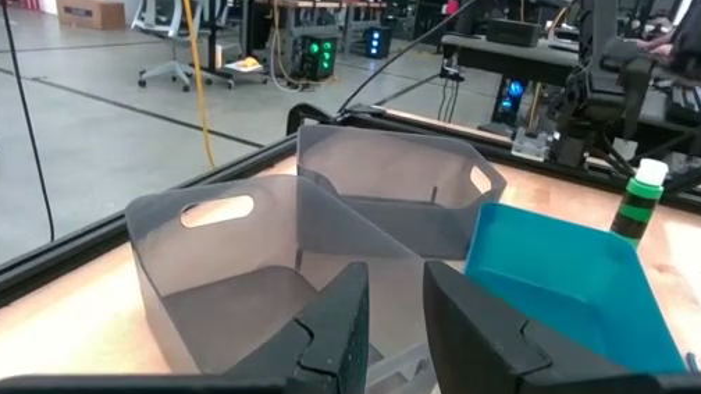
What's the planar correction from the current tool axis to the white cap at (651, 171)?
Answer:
right: 10.1 inches, then down: 2.3 inches
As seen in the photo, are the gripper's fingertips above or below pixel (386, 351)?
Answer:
above
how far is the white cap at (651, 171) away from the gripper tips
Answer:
about 15.4 inches
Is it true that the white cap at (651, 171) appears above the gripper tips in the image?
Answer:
yes
